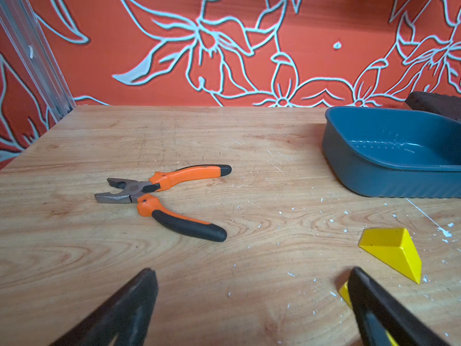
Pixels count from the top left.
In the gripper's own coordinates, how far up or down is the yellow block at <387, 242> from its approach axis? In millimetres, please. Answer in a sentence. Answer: The gripper's vertical error to the yellow block at <387, 242>, expressed in its own frame, is 65 millimetres down.
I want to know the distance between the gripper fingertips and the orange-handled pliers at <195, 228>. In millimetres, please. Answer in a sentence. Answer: Right now, the orange-handled pliers at <195, 228> is 117 millimetres from the gripper tips.
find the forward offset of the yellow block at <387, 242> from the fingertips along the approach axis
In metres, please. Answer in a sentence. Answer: Along the gripper's pointing direction, the yellow block at <387, 242> lies ahead of the fingertips by 0.081 metres.
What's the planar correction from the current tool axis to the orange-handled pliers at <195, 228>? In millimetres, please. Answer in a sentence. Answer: Aligning the claw with the orange-handled pliers at <195, 228> in the gripper's frame takes 57 millimetres left and 53 millimetres down.
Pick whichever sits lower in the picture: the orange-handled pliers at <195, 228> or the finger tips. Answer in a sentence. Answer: The finger tips are lower in the picture.
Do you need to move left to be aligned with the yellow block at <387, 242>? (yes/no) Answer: no
